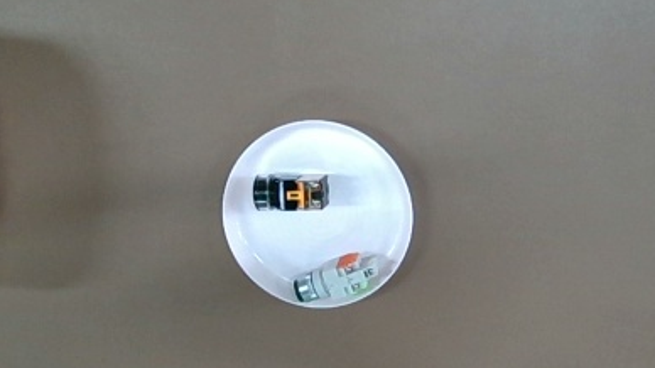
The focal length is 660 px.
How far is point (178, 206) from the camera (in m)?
0.655
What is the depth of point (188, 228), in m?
0.658
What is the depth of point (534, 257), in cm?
63.6
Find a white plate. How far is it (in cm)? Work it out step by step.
Pixel: (276, 247)
Edges: (223, 214), (412, 214)
Size in pixels = 412 − 223 = 189 px
True size ≈ 18.4 cm
Depth = focal length × true size ÷ size in pixels = 660 × 18.4 ÷ 189 = 64.3 cm
